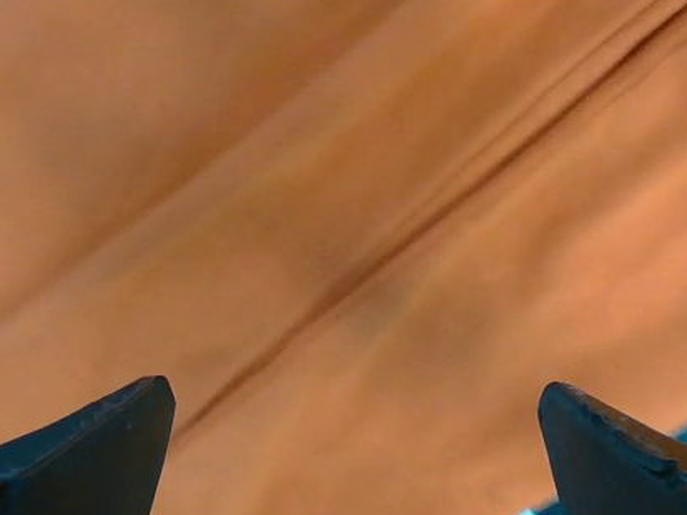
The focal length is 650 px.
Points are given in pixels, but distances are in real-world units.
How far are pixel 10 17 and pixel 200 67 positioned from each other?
1.98 inches

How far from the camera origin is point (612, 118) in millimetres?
151

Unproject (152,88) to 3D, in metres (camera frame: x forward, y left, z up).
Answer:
(0.170, 0.048, 0.042)

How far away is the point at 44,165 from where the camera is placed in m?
0.184

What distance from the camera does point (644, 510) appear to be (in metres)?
0.093

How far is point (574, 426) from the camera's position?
12.7 centimetres

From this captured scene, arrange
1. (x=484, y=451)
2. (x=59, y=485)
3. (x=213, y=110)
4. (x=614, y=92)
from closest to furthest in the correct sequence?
(x=59, y=485)
(x=614, y=92)
(x=213, y=110)
(x=484, y=451)

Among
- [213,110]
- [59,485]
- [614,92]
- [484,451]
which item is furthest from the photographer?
[484,451]

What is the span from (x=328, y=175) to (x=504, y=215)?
4.6 centimetres

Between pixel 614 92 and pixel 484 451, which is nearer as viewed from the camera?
pixel 614 92

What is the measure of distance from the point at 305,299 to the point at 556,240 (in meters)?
0.070

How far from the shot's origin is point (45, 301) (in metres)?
0.198

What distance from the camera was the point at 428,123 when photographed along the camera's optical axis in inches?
6.27

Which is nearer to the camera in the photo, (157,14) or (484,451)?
(157,14)

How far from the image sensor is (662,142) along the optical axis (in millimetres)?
152

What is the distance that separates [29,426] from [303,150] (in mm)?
134

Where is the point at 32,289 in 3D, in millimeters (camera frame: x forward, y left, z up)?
(200, 95, -10)

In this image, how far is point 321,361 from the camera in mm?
190

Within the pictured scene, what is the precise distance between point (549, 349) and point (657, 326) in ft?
0.099

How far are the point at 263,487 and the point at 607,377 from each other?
0.114 meters

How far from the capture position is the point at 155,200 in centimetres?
18.2

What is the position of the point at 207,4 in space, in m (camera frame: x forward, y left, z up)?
(0.158, 0.032, 0.059)
